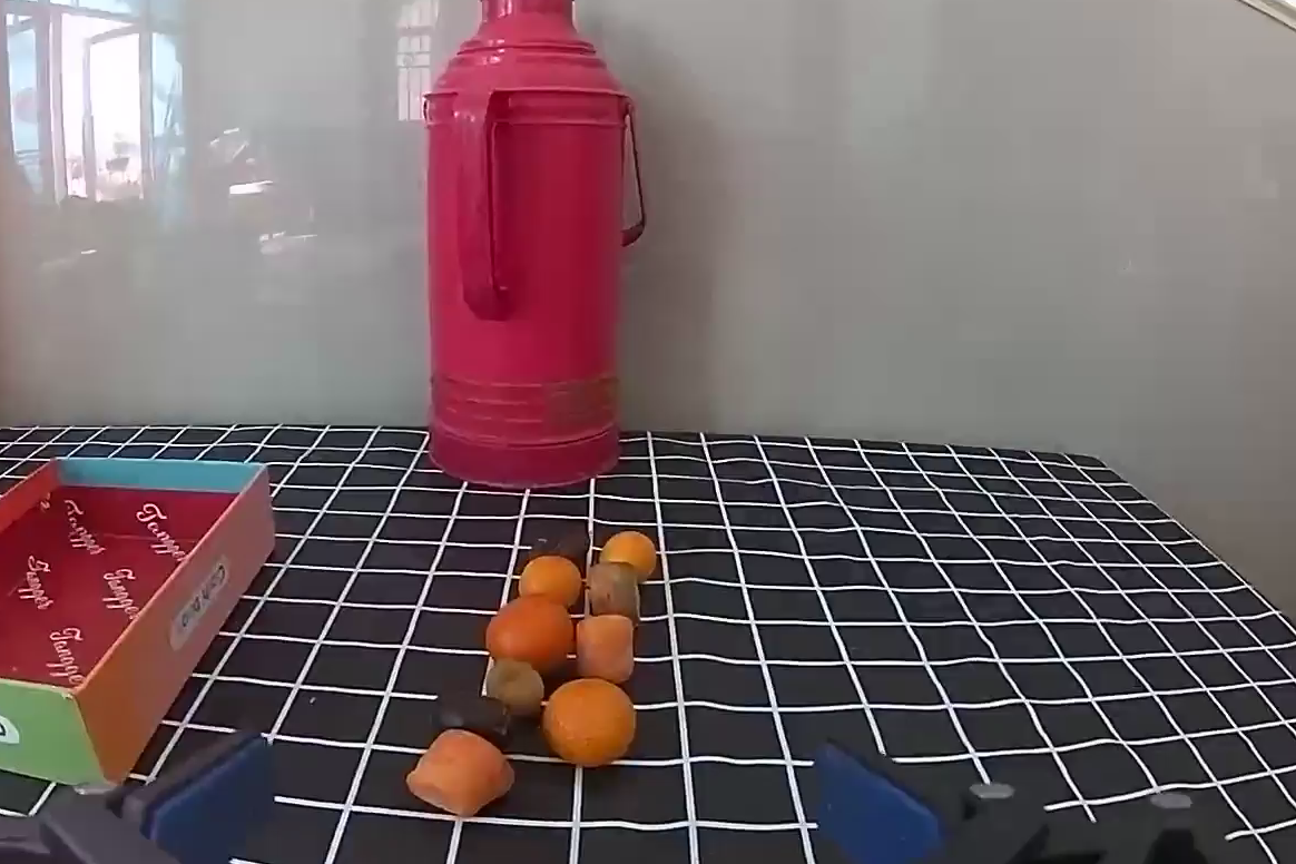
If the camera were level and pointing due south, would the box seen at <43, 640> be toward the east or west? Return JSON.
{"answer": "east"}
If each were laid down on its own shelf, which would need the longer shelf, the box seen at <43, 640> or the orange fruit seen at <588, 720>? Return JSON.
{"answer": "the box"}
